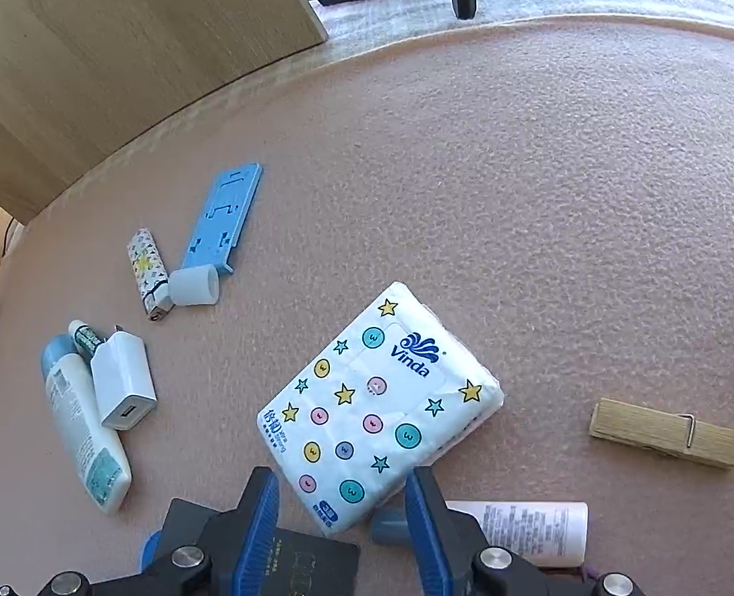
- Find the distance between point <284, 369> and the camera. Use cm. Digits only.
= 18.1
- I'd like to know the distance between point <107, 490> and point <437, 550>. Use cm. Digits only.
= 19.4
- Need depth of point <107, 490> from the camera. Use cm. Digits only.
= 17.7
- Which sits closer to the camera, point <437, 550> or point <250, 319>, in this frame?
= point <437, 550>
- Distance from camera to point <303, 385>: does it exceed 30cm? True or false?
= false
- In the actual world, point <278, 558> is how far from point <675, 258>? Use cm. Digits only.
= 20.0
- How far is it from point <284, 369> over to point <303, 385>? Use cm. Digits only.
= 4.2
